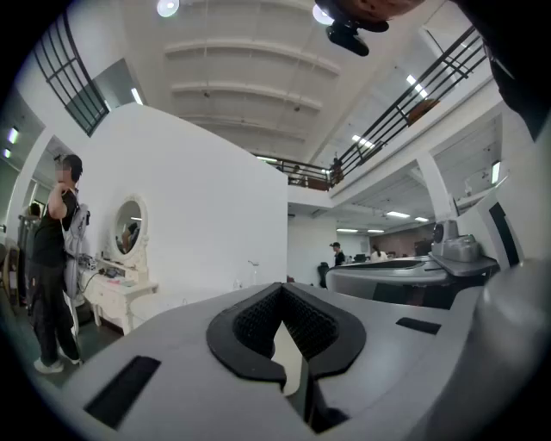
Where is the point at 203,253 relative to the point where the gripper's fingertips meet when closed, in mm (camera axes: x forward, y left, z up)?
(917, 656, -248)

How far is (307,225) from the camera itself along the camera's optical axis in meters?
4.28

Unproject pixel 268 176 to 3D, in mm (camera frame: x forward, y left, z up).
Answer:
(1387, 108, 473)

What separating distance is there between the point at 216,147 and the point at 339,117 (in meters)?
3.64

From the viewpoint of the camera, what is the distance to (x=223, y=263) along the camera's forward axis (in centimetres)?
105.0

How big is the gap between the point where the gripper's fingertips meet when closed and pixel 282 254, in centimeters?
113.5

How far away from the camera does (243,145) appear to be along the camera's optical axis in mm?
4917

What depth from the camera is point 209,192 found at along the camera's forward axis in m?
1.17

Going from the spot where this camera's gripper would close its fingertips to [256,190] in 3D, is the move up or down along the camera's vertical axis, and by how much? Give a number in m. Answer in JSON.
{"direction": "up", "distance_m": 0.343}

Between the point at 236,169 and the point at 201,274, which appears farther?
the point at 236,169

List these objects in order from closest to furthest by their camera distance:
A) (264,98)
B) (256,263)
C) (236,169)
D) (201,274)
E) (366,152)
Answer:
(256,263) → (201,274) → (236,169) → (366,152) → (264,98)

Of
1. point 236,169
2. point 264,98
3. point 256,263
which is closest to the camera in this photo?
point 256,263

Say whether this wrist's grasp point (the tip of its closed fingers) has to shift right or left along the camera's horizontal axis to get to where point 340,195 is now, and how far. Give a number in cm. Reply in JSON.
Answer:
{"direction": "right", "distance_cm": 155.2}

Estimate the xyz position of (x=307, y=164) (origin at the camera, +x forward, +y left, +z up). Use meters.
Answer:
(3.484, -0.840, 1.536)

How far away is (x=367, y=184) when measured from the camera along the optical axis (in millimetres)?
2268

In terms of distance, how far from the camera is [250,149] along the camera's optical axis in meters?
5.14

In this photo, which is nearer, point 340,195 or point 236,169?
point 236,169

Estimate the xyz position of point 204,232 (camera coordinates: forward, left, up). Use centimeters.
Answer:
(106.9, 65.6, -12.4)

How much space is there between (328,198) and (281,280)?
9.145 feet

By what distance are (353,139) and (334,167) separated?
1.44 metres

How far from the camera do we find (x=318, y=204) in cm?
318.8

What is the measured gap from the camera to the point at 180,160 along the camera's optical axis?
1.16 m

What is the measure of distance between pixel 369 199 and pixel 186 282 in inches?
167.17

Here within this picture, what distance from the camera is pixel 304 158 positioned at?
16.457ft

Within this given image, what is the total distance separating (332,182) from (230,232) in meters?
3.56

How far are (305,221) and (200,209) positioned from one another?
3577 mm

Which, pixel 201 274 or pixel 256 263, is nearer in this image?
pixel 256 263
